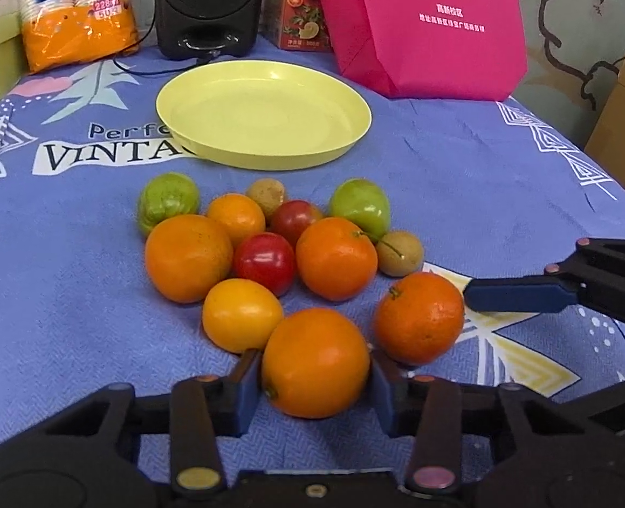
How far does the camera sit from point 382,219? 22.2 centimetres
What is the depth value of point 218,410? 10.1 centimetres
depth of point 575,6 68.3 centimetres
